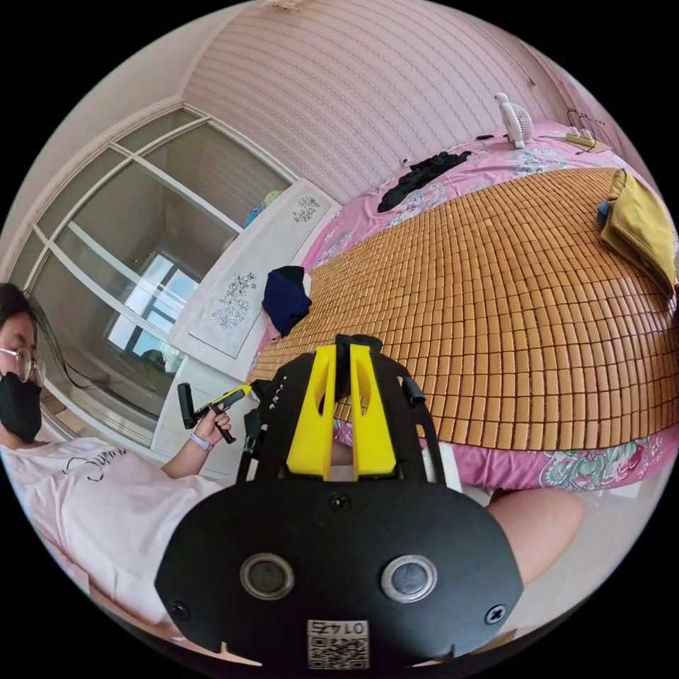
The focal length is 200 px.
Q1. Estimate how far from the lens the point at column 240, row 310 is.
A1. Approximately 1188 millimetres.

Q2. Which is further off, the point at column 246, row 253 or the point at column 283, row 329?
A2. The point at column 246, row 253.

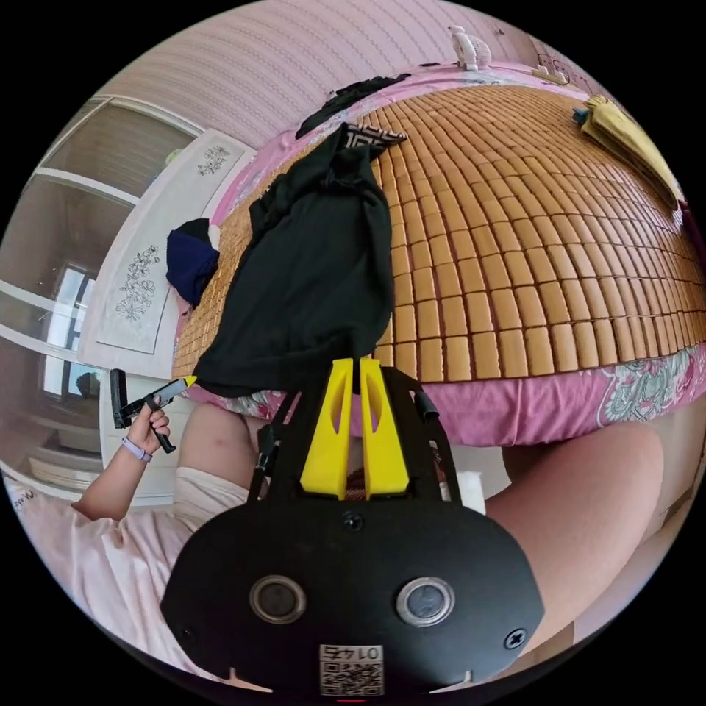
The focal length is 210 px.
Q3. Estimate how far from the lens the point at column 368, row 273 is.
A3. Approximately 231 millimetres.

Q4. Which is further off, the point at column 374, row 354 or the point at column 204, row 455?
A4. The point at column 204, row 455.

